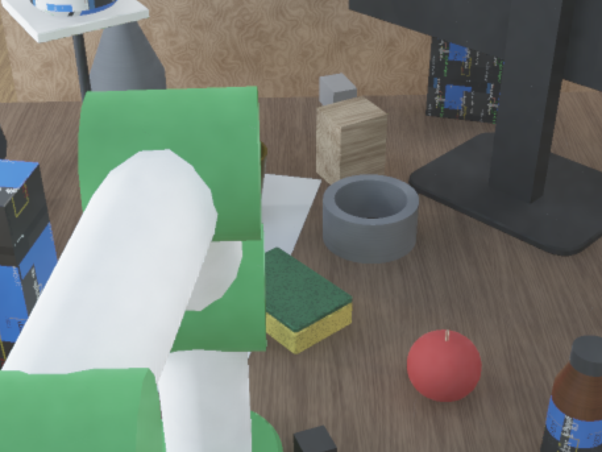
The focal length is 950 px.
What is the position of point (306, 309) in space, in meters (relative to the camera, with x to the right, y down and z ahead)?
(0.005, 0.076, 0.873)

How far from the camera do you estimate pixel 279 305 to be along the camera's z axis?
0.878 meters

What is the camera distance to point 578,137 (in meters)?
1.206

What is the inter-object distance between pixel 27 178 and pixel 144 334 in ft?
1.120

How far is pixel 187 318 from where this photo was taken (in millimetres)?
598

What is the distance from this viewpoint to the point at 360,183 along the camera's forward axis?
3.394 ft

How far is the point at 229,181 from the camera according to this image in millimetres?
488

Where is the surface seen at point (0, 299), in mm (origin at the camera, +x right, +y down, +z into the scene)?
(-236, 58, 732)

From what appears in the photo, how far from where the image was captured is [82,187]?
1.595 feet

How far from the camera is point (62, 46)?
4.600 ft

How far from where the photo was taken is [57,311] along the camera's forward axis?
15.96 inches

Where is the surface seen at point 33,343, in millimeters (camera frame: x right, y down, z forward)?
(-114, 50, 395)

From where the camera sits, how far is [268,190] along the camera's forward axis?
1.108 metres
